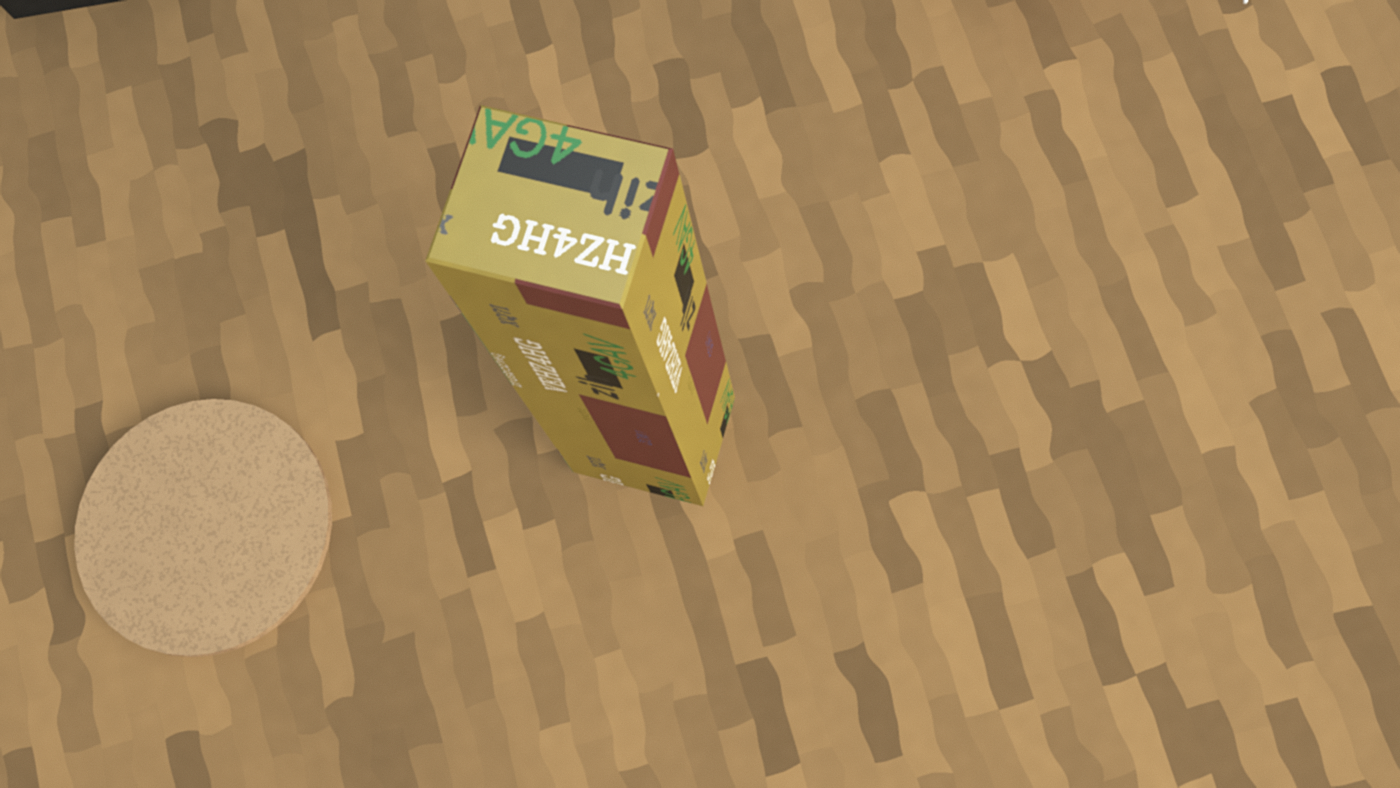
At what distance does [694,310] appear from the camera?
42.3cm

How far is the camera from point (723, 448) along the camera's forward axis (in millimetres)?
531

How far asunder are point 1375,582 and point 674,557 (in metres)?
0.22

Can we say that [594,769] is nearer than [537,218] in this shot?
No

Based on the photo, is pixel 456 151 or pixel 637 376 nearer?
pixel 637 376

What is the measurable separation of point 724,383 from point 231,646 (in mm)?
183

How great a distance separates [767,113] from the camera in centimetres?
56.4

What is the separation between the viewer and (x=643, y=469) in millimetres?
495

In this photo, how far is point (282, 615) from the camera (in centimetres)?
52.4

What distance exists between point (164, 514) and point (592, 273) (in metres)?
0.26

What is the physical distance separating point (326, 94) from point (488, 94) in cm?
6.0

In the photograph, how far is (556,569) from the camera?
1.719 feet

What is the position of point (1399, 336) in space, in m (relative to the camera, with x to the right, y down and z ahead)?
(0.227, -0.019, 0.521)

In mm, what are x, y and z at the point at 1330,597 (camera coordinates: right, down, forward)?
(196, 63, 499)

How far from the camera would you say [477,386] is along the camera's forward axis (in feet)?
1.79

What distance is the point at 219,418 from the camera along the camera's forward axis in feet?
1.79

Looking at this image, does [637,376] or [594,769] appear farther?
[594,769]
